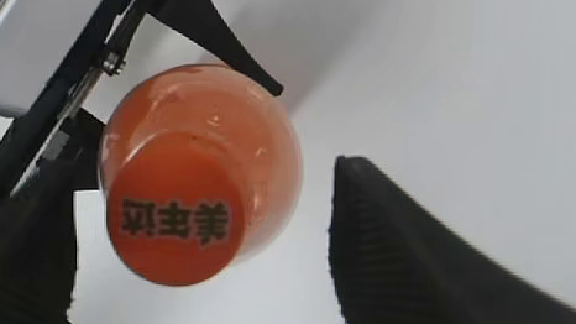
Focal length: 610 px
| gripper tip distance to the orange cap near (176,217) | 7 millimetres. |
